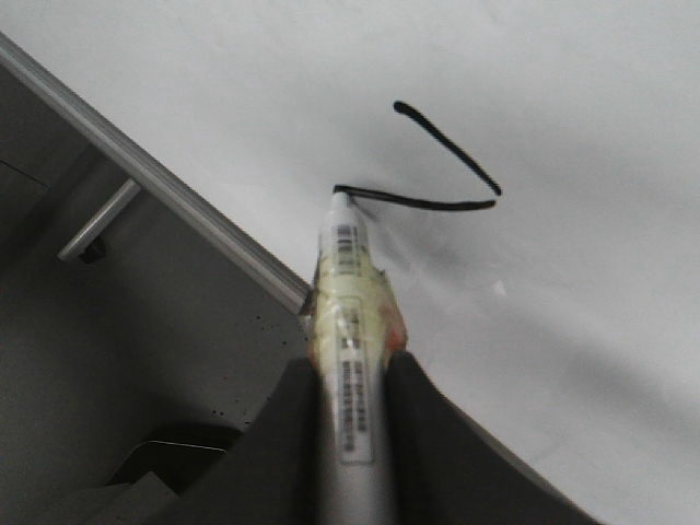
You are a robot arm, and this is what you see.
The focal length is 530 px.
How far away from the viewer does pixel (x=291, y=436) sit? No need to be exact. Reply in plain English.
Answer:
Pixel (x=291, y=436) sits about 82mm away.
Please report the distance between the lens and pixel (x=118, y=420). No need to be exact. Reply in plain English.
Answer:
Approximately 1027mm.
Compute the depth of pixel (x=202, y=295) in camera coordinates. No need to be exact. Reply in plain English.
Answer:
Depth: 1081mm.
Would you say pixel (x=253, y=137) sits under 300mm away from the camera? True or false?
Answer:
true
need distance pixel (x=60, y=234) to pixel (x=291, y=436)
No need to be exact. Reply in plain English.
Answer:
It's about 1209mm.
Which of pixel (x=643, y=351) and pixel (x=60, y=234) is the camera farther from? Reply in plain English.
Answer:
I'd go with pixel (x=60, y=234).
